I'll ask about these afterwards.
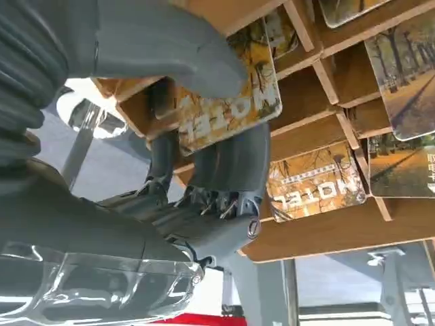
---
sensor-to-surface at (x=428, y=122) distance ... 109 millimeters
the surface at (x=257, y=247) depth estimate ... 212 millimeters
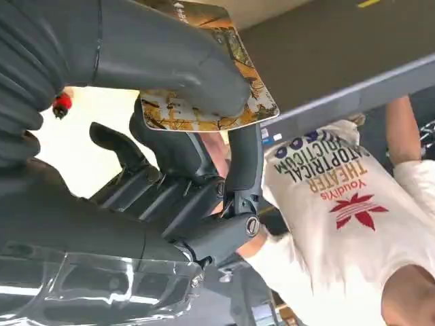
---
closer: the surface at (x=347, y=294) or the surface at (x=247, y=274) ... The surface at (x=347, y=294)
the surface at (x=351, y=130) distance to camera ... 842 millimeters
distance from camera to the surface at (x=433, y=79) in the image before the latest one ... 110 millimeters
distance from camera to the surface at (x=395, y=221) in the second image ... 611 millimeters
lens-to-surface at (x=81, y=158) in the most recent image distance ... 524 millimeters
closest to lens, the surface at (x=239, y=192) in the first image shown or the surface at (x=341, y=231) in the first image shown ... The surface at (x=239, y=192) in the first image shown
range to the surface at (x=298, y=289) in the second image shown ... 623 millimeters
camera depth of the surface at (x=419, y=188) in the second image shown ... 662 millimeters
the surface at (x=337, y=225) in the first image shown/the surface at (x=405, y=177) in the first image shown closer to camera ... The surface at (x=405, y=177) in the first image shown
